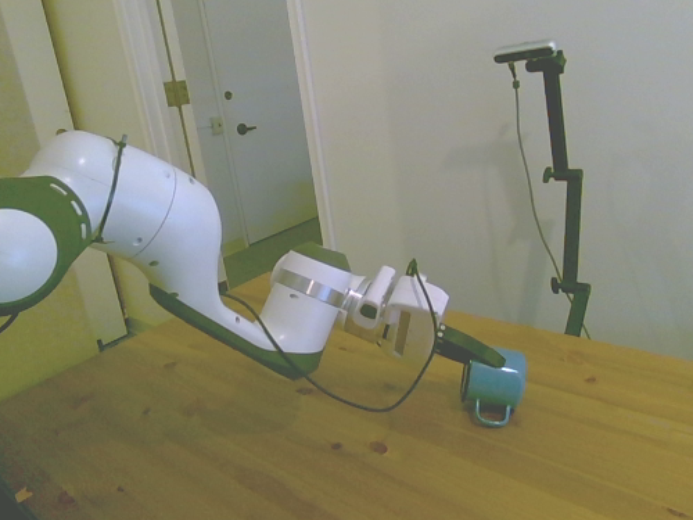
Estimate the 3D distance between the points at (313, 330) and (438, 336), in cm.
18.1
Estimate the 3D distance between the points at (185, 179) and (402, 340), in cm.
40.5
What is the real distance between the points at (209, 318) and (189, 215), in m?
0.13
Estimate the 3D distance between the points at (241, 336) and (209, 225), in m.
0.15
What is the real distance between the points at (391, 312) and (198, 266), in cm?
27.7
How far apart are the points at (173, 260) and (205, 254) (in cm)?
3.5
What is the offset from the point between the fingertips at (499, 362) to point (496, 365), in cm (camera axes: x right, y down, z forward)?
-0.7, 0.0, -1.3
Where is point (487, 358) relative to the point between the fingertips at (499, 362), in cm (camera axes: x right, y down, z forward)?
-2.0, -0.9, -1.1
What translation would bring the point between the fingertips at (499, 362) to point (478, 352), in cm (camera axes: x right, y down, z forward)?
-3.1, -1.6, -0.9
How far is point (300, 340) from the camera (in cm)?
68.4
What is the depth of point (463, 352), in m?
0.76
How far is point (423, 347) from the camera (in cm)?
78.2
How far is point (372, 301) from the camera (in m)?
0.72
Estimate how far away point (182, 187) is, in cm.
56.1
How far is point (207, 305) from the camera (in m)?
0.61
